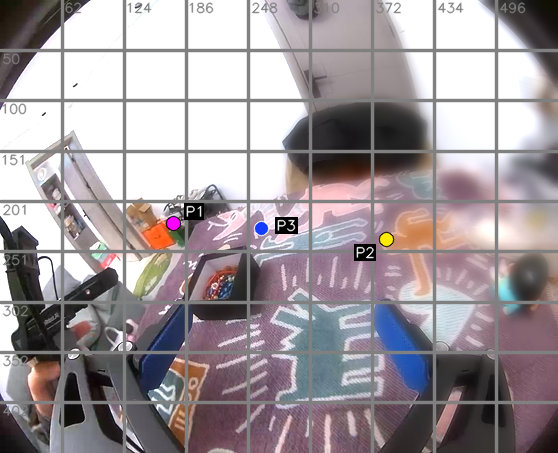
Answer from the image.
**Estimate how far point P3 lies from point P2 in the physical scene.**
29.0 cm

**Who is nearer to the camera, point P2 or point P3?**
point P2

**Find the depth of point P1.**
211.3 cm

